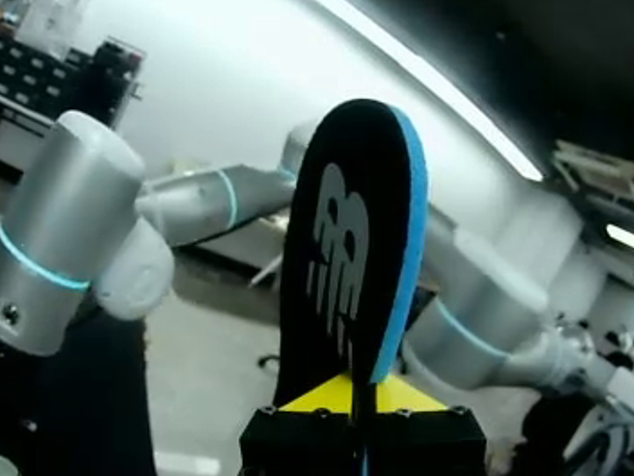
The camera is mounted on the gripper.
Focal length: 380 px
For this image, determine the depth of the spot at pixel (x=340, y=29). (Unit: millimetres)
Depth: 2970 millimetres.
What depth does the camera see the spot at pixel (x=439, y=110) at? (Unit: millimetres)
About 3646 millimetres.
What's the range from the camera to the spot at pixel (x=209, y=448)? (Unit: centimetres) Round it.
It's 148 centimetres away.
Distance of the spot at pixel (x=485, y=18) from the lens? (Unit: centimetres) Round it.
It's 290 centimetres away.
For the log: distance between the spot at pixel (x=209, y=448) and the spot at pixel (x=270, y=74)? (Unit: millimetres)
Somewhere around 2692 millimetres.
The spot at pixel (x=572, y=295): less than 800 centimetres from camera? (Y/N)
Y
